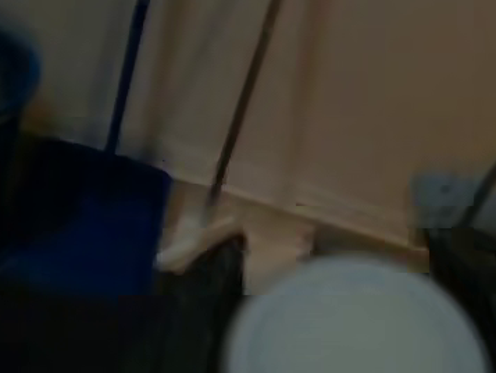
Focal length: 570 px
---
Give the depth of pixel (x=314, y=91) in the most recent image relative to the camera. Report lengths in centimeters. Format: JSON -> {"result_cm": 84.5}
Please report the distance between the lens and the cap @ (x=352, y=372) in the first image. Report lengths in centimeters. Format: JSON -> {"result_cm": 6.9}
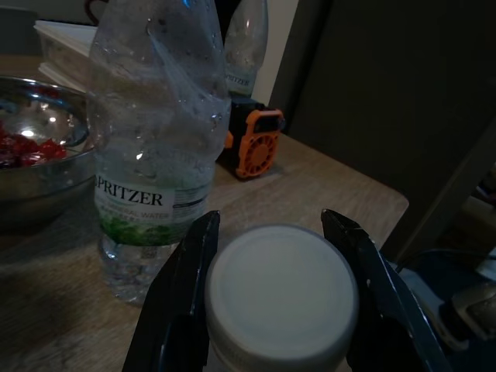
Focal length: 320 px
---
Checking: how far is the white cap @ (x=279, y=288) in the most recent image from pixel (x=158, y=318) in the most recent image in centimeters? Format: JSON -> {"result_cm": 2.7}
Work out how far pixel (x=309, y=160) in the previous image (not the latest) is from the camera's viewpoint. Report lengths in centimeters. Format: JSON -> {"result_cm": 91.6}
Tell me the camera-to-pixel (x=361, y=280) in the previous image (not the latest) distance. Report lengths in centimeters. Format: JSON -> {"result_cm": 7.9}
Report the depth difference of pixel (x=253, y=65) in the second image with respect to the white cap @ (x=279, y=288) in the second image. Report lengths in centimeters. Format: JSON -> {"result_cm": 37.7}
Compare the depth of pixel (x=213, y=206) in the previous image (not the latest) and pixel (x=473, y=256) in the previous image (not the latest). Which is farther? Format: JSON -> {"result": "pixel (x=213, y=206) in the previous image (not the latest)"}
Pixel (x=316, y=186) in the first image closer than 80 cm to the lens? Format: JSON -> {"result": false}
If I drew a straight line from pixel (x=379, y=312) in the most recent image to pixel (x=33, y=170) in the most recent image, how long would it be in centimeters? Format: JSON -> {"result_cm": 20.6}
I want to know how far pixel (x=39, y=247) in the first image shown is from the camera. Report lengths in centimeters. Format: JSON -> {"result_cm": 87.7}
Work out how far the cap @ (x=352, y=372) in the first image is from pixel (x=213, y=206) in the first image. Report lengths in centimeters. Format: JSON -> {"result_cm": 88.6}
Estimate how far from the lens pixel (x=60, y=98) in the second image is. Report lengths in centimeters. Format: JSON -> {"result_cm": 27.3}
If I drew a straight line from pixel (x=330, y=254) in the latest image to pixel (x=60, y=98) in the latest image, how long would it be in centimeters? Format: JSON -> {"result_cm": 28.5}
